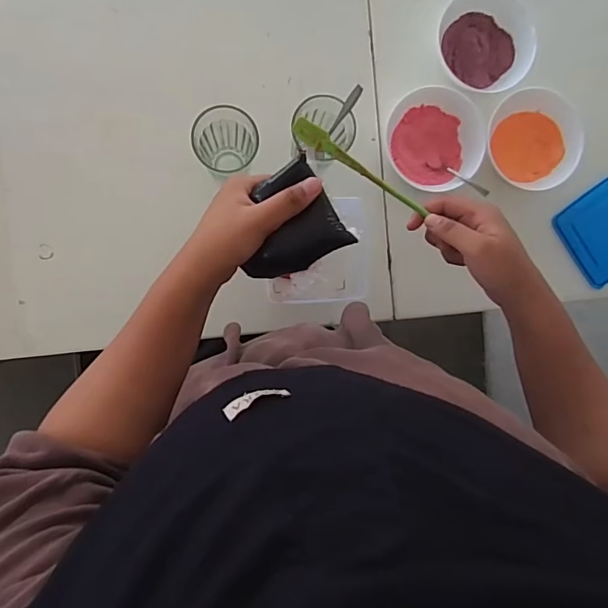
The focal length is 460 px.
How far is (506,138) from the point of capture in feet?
2.38

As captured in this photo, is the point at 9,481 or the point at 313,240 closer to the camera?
the point at 9,481

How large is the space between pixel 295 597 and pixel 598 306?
1045 mm

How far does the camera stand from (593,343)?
3.357 ft

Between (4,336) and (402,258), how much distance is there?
57.4 centimetres

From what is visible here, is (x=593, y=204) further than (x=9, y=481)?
Yes

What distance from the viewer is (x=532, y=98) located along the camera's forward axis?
2.289 ft

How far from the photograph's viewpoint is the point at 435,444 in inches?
9.10

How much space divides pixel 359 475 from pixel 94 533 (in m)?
0.13

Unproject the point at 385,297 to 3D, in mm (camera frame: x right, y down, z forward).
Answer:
(125, -11, 703)

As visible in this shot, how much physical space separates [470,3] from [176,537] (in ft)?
2.54

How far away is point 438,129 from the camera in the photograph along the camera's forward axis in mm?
681

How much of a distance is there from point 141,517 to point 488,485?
0.548 ft

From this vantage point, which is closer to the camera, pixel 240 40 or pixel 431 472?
pixel 431 472

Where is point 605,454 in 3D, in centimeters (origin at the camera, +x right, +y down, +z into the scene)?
(24.8, 12.4, 37.6)

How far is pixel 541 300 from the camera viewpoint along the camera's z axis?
399 mm

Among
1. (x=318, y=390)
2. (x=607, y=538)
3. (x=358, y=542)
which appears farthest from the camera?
(x=318, y=390)

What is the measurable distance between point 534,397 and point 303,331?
0.24 meters

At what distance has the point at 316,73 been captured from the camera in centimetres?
68.0

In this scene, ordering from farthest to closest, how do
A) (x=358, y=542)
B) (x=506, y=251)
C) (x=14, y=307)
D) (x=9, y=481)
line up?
(x=14, y=307) > (x=506, y=251) > (x=9, y=481) > (x=358, y=542)

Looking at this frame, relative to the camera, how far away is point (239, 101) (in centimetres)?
66.0

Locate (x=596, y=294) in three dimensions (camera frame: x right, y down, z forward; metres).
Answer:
(0.469, -0.016, 0.734)

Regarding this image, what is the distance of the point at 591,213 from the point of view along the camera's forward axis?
2.391 ft
